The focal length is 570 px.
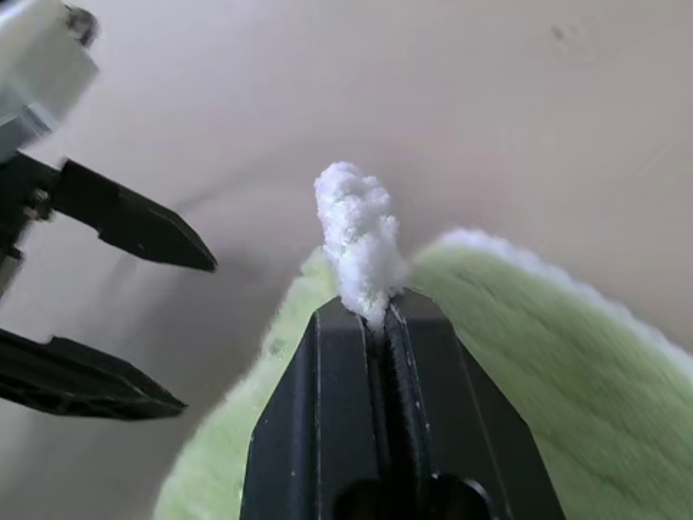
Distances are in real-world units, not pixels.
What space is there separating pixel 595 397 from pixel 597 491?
0.019 m

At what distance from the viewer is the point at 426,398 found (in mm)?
65

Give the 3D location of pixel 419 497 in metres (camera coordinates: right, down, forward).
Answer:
(0.008, 0.025, 0.060)

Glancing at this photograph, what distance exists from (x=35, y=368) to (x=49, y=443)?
63 mm

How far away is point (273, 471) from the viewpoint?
0.061 meters

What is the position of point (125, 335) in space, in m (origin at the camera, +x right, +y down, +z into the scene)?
(-0.090, 0.031, 0.226)

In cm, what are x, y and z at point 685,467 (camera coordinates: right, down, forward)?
(6.1, 3.8, 10.5)

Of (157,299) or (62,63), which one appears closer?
(62,63)

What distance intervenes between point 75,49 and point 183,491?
4.89 inches

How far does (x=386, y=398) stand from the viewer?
0.234 feet

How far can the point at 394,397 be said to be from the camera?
7.0 centimetres

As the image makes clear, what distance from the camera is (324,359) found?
70mm

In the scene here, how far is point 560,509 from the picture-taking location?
6.1 centimetres

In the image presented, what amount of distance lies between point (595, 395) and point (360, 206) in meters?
0.063

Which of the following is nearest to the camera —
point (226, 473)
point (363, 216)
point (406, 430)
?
point (406, 430)

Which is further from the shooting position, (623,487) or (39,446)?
(39,446)

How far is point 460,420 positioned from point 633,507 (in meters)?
0.062

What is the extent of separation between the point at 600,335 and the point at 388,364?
69mm

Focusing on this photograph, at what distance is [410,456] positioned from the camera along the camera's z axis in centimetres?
6.3

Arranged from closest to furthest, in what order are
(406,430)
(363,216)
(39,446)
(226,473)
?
(406,430)
(363,216)
(226,473)
(39,446)

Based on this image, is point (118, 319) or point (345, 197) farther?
point (118, 319)

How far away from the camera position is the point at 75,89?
0.153 m

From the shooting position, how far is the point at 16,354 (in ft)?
0.504
